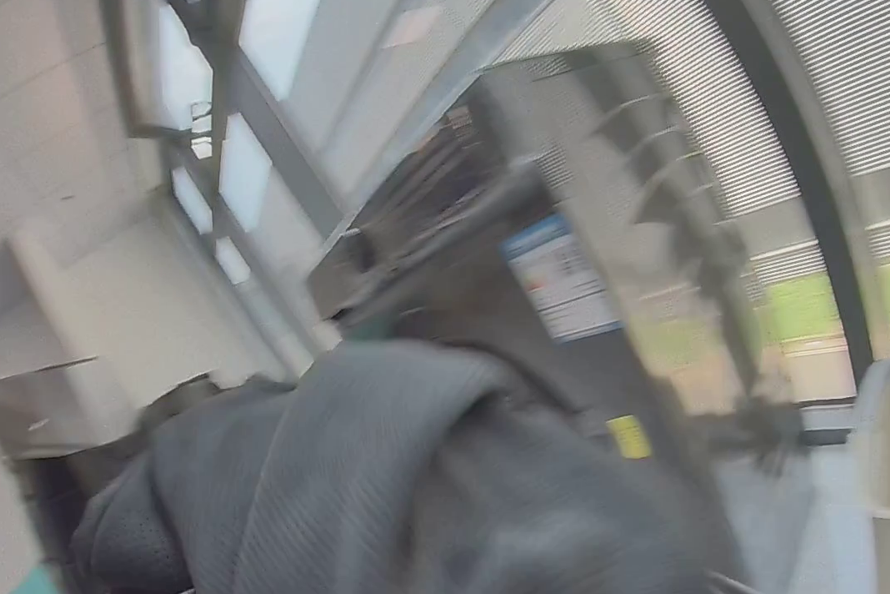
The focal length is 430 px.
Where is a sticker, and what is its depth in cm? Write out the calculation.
Pixel: (568, 295)
Endpoints: (528, 226), (591, 333)
Size in the image = √((591 − 528)² + (333 − 226)²) = 124 px
True size ≈ 10.7 cm
Depth = focal length × true size ÷ size in the image = 430 × 10.7 ÷ 124 = 37.1 cm
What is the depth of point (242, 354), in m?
4.120
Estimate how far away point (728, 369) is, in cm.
44.7
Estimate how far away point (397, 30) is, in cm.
96.5
